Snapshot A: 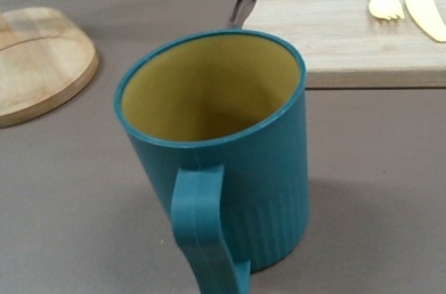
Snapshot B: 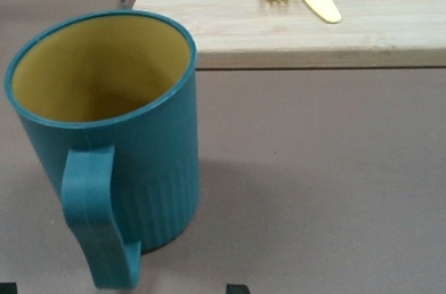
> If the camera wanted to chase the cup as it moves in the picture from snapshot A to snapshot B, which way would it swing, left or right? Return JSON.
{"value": "left"}
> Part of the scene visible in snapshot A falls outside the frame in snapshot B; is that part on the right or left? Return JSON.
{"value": "left"}
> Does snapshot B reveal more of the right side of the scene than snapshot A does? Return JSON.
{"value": "yes"}
